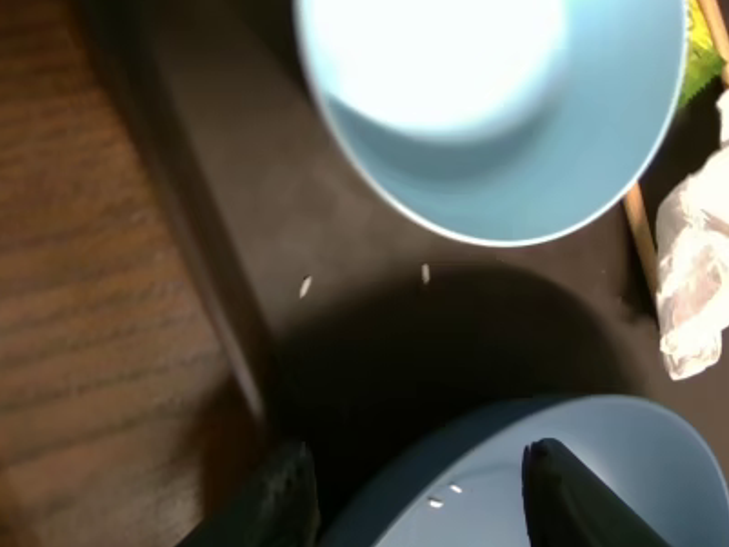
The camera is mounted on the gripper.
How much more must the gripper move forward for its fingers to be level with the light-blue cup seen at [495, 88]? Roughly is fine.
~14 cm
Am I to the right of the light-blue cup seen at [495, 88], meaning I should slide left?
No
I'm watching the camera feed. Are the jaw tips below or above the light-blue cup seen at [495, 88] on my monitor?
Below
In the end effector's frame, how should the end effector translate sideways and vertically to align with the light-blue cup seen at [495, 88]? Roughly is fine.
Right by 3 cm, up by 4 cm
